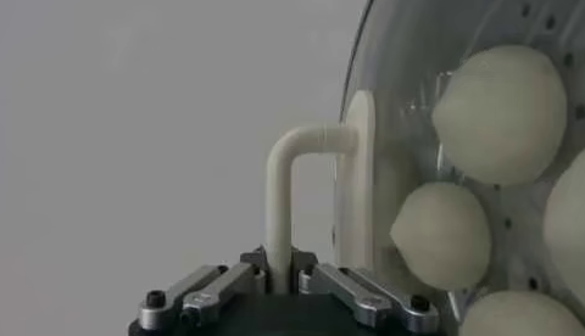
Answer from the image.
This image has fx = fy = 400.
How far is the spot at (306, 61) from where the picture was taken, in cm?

55.4cm.

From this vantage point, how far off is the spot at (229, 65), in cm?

54.0cm.

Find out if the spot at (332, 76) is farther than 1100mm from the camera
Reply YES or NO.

NO.

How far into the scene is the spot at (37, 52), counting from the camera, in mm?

516mm.

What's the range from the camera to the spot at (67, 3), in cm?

53.1cm.

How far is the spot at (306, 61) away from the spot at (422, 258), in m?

0.347m.

